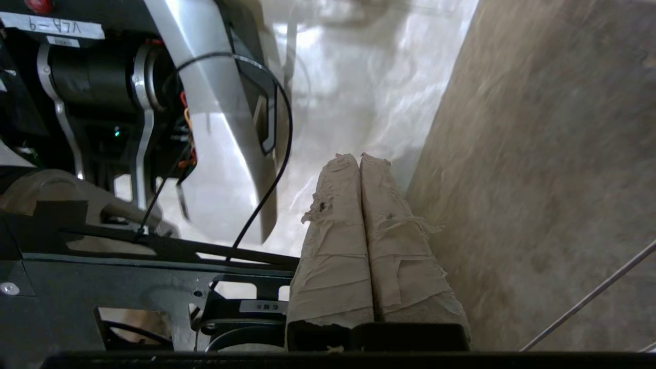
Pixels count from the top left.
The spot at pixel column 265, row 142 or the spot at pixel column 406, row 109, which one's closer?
spot at pixel column 265, row 142

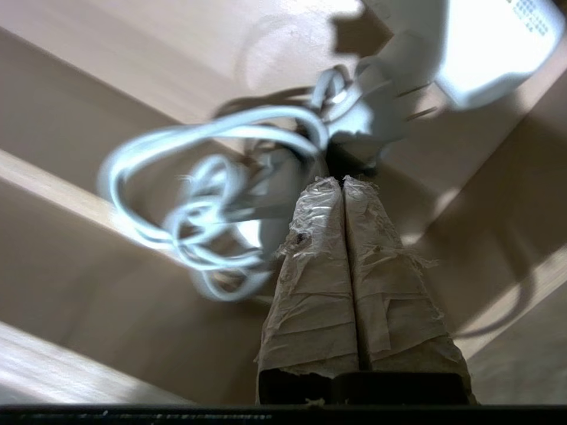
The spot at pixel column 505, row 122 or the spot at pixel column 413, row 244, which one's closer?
spot at pixel column 505, row 122

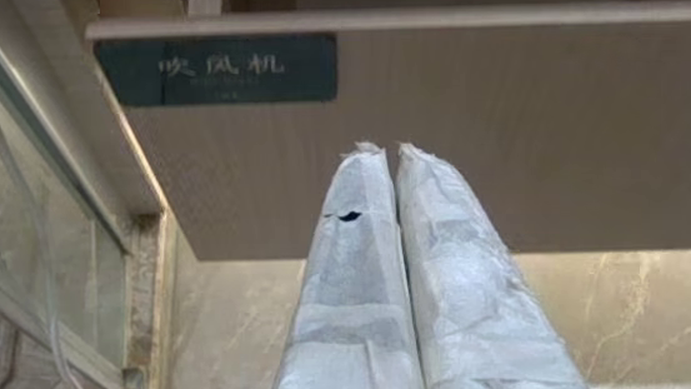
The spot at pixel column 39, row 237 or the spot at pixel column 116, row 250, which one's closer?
spot at pixel column 39, row 237

